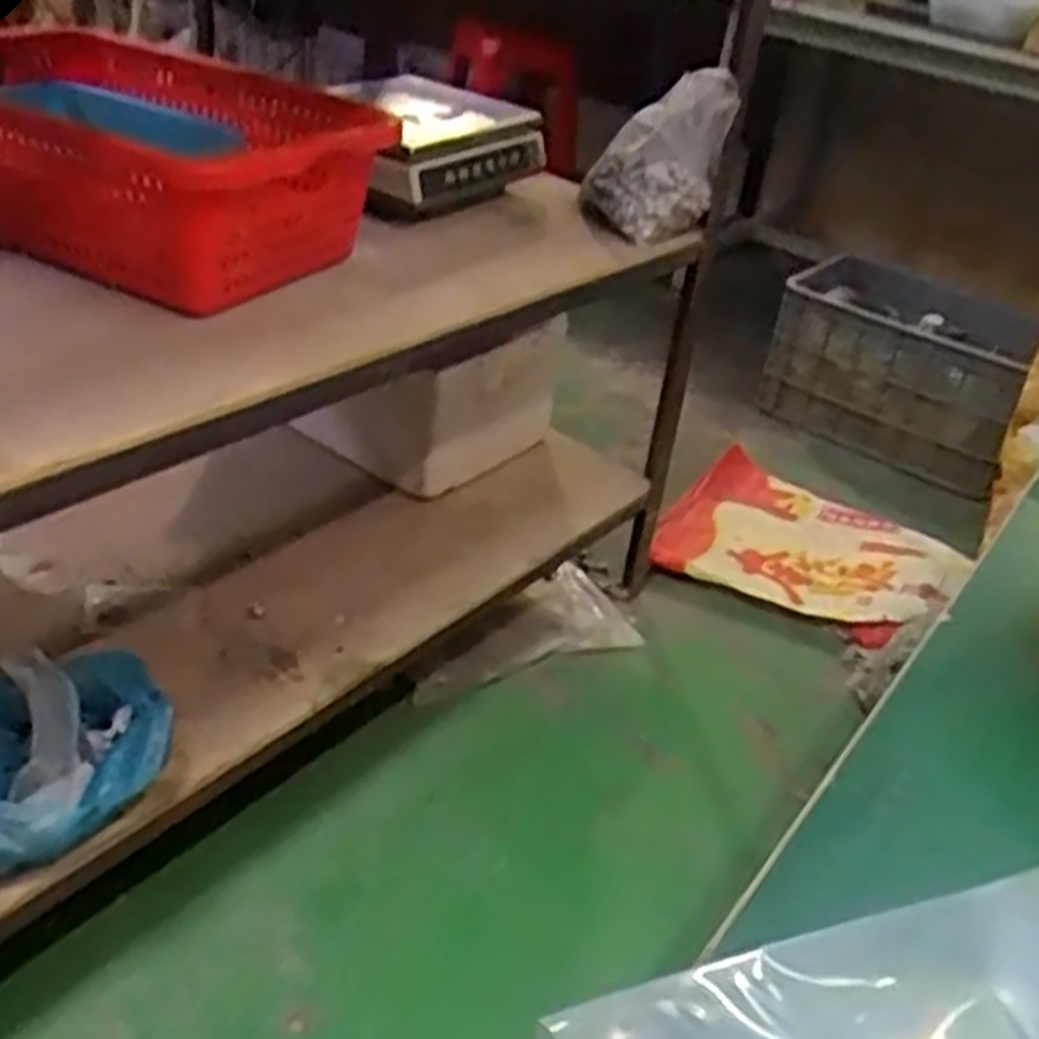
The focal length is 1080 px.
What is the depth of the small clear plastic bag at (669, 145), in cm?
153.6
